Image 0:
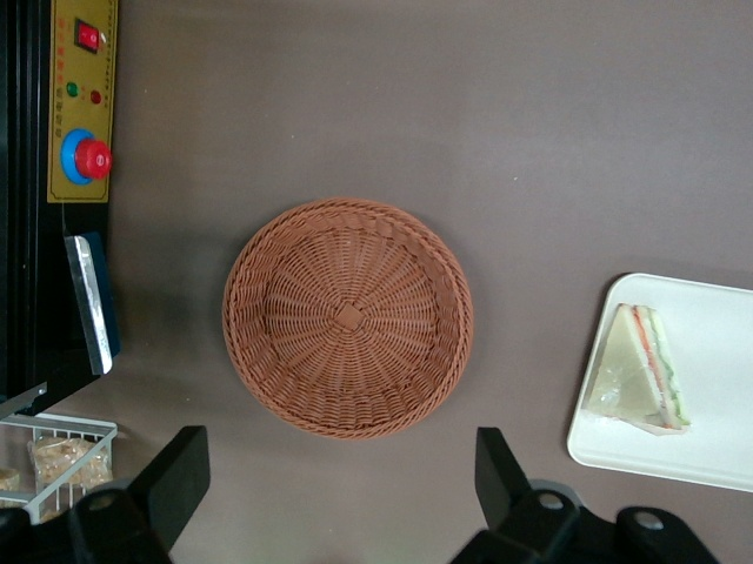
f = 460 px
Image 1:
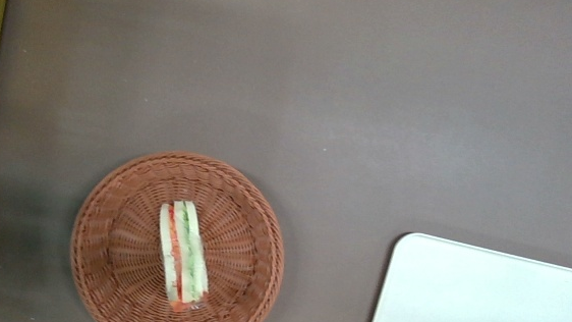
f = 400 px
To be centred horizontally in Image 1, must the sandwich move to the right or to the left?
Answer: right
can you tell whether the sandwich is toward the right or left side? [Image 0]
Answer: right
